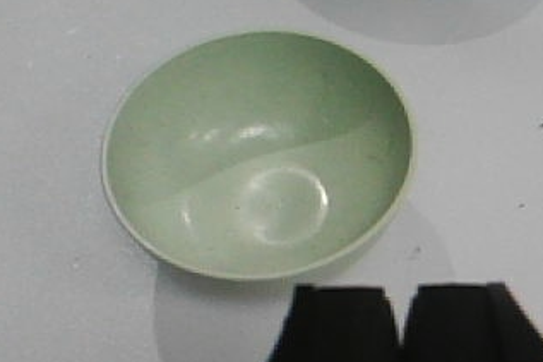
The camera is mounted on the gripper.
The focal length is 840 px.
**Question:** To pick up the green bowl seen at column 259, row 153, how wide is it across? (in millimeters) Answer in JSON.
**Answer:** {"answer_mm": 135}

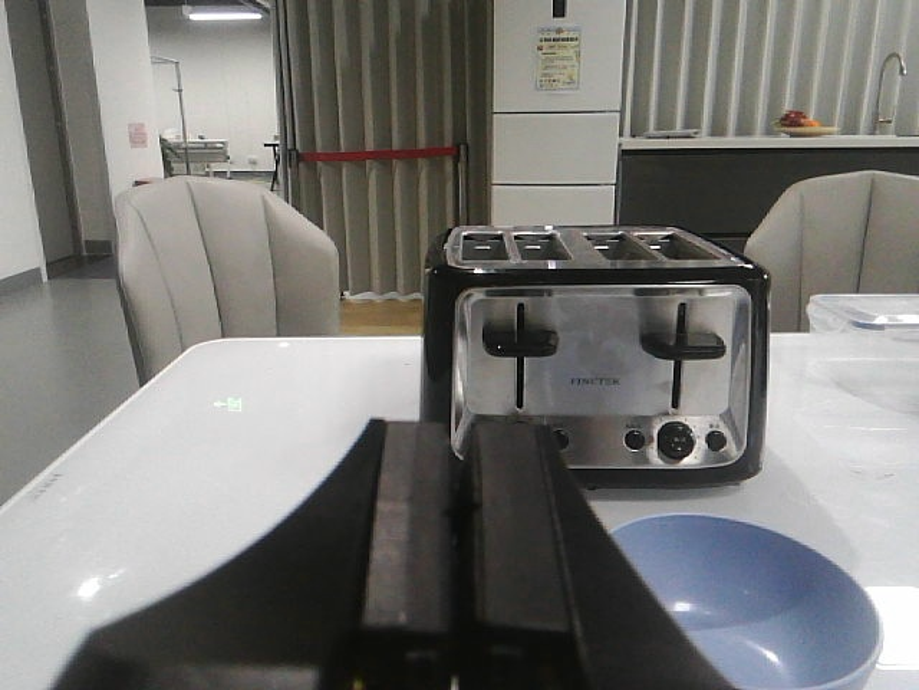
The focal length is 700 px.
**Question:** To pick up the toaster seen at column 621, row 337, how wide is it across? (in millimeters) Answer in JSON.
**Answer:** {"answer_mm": 247}

